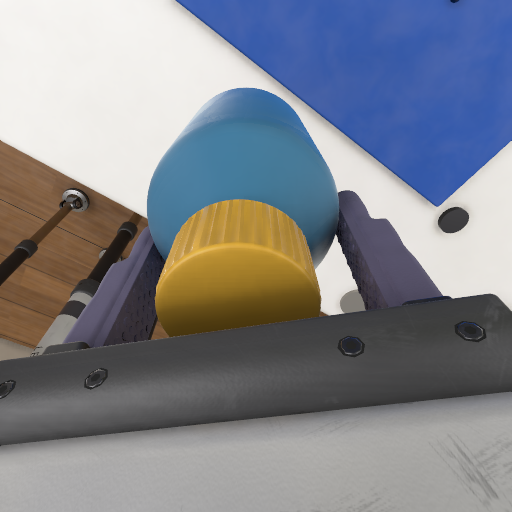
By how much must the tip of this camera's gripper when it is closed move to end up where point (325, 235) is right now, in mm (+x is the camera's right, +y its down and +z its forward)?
(29, 6, -32)

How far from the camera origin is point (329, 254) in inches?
20.05

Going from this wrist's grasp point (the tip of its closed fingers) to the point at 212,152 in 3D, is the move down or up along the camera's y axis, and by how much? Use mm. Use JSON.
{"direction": "up", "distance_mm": 20}

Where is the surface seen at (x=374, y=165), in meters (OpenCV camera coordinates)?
(0.159, -0.121, 0.427)

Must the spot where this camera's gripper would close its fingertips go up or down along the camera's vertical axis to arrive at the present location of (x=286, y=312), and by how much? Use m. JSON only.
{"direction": "down", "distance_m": 0.030}

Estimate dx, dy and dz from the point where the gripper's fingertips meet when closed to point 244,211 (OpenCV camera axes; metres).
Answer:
(0.000, 0.001, -0.061)

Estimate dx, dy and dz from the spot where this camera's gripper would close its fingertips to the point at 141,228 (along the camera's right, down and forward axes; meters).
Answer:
(-0.475, -0.101, 1.178)

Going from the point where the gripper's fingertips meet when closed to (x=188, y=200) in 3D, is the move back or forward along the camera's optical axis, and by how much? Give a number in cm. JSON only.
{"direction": "back", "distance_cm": 4.8}

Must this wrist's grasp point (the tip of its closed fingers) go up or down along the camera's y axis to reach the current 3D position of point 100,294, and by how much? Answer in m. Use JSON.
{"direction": "down", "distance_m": 0.027}

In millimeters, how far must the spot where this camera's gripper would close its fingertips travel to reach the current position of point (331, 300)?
445

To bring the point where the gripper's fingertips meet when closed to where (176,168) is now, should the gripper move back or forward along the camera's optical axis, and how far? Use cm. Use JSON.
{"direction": "back", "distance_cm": 4.2}

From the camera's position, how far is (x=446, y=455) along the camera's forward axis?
4.1 centimetres

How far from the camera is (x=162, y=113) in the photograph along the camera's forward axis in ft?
1.278

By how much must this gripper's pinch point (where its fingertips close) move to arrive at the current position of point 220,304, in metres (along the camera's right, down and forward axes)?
(-0.007, 0.027, -0.066)

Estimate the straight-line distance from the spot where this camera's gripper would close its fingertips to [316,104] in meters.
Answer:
0.286

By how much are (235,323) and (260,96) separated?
122 millimetres

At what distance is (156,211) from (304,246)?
58mm

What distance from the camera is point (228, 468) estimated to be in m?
0.045

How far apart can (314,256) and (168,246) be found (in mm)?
53

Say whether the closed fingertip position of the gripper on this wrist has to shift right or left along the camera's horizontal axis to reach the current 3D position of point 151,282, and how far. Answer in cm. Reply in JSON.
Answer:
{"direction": "left", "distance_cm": 3.8}
